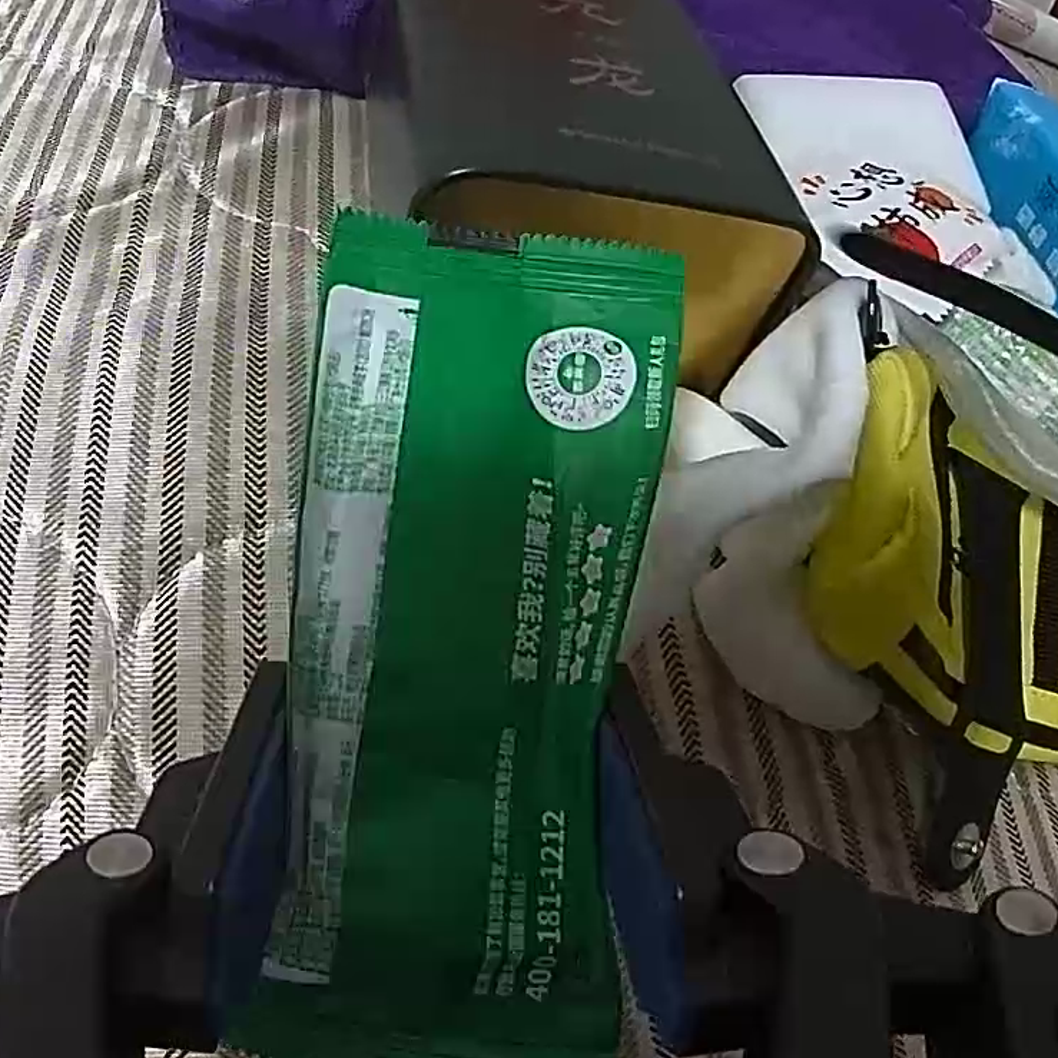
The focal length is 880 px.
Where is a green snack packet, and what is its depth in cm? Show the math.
Pixel: (471, 617)
Opposite edges: (291, 642), (609, 680)
Size in the image = sqrt((609 - 291)^2 + (680 - 642)^2) = 320 px
Actual size ≈ 4.0 cm
Depth = focal length * actual size / size in the image = 880 * 4.0 / 320 = 11.0 cm
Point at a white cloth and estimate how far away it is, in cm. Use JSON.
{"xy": [758, 560], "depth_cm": 14.0}
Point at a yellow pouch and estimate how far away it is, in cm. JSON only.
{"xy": [987, 574], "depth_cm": 16.2}
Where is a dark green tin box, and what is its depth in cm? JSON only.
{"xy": [571, 102], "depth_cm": 15.5}
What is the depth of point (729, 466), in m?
0.139
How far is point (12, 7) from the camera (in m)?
0.262
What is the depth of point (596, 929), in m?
0.100
